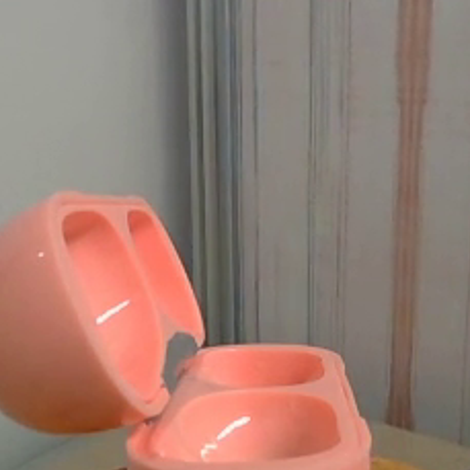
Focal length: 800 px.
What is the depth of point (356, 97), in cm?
87.5
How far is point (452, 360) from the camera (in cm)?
86.9
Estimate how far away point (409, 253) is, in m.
0.87
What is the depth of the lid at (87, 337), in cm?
6.8
